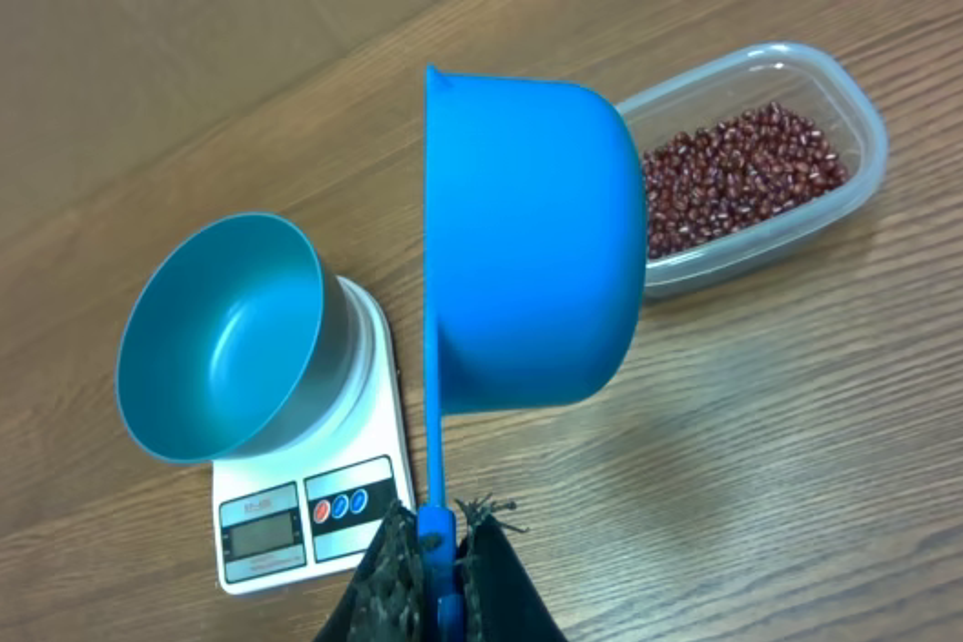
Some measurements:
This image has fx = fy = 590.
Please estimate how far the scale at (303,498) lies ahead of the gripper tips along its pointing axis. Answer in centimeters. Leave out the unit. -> 24.4
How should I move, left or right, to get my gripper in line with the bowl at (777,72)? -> right
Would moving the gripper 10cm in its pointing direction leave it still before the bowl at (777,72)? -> yes
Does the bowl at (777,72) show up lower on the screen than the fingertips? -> no
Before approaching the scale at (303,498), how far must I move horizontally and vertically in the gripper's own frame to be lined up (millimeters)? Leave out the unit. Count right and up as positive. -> [-107, -203]
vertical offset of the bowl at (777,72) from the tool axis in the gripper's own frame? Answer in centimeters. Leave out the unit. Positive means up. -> 6.4
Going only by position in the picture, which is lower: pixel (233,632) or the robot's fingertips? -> pixel (233,632)
